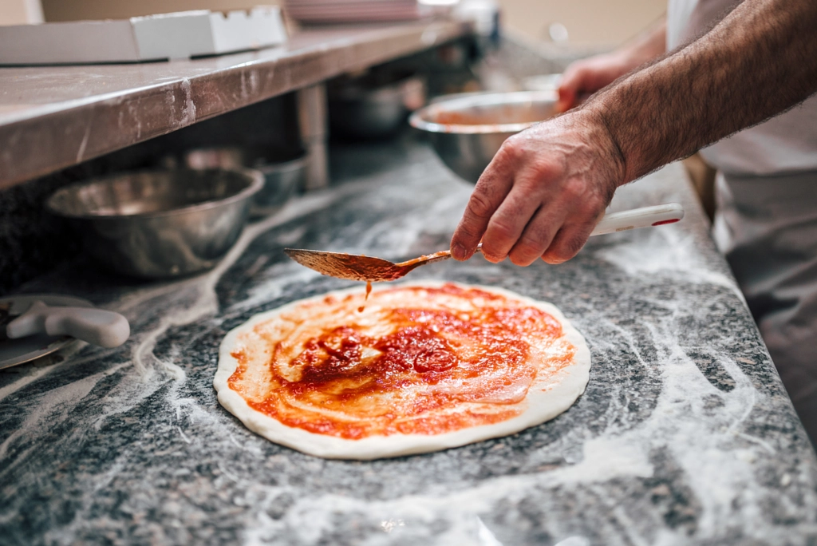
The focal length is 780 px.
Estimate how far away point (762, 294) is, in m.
0.76
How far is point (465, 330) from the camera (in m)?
0.65
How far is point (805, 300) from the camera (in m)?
0.70
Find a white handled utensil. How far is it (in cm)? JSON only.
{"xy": [401, 268], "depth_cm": 63.7}
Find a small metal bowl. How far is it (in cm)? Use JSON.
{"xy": [159, 218], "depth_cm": 67.4}
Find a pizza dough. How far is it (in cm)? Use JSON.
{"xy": [400, 369], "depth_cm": 59.7}
